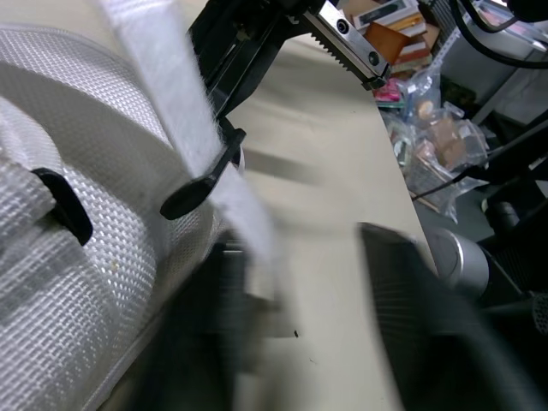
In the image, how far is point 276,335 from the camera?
0.119m

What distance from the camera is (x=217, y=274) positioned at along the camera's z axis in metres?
0.071

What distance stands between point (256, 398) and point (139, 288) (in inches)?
2.17

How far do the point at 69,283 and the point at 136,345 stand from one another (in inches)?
1.19

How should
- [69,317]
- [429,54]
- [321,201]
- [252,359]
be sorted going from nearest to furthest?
[69,317], [252,359], [321,201], [429,54]

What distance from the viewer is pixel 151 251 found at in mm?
82

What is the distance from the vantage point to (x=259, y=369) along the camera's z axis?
0.360ft

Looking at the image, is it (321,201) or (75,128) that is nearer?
(75,128)

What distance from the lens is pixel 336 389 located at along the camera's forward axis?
0.114m

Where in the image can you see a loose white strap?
[183,128]

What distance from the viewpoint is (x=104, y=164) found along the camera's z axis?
0.076 metres

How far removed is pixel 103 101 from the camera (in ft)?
0.267

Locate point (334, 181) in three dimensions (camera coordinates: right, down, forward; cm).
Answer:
(3.2, -1.4, 18.5)

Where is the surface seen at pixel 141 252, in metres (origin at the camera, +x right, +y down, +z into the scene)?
(-0.031, 0.010, 0.078)

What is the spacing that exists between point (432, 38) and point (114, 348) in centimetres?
149.1

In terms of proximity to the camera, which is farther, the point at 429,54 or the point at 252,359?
the point at 429,54

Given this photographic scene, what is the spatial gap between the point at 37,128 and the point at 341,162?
0.158 metres

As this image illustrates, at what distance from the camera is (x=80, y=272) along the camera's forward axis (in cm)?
6.5
